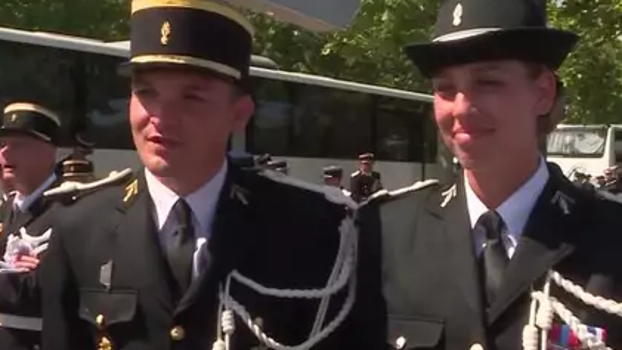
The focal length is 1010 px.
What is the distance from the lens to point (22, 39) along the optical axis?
40.5ft

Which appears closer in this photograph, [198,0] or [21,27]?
[198,0]

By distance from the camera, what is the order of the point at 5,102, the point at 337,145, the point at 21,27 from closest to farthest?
the point at 5,102, the point at 337,145, the point at 21,27

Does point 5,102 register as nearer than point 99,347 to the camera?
No

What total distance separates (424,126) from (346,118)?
10.9 ft

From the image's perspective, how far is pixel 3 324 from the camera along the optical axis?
4.04 metres

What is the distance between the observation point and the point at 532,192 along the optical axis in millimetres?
2352

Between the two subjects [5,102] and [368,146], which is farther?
[368,146]

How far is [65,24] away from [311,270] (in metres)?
21.8

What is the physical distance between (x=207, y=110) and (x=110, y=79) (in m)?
11.5

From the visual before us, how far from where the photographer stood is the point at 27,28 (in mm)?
22319

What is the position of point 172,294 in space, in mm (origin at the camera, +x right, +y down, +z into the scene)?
(-334, 288, 2429)

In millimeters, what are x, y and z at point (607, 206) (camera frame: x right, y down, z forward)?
(697, 73, 2394)

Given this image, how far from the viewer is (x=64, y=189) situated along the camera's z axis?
2.80m

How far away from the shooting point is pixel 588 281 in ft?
7.53

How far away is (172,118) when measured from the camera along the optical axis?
2309 millimetres

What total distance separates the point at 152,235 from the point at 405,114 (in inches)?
713

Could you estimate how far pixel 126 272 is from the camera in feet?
8.07

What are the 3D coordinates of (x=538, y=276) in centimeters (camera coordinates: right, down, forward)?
(51, 23, 228)

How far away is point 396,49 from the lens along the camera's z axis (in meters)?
5.40

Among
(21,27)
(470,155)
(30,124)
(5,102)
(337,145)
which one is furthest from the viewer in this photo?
(21,27)

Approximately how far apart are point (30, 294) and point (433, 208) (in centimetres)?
203

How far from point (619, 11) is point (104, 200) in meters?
8.11
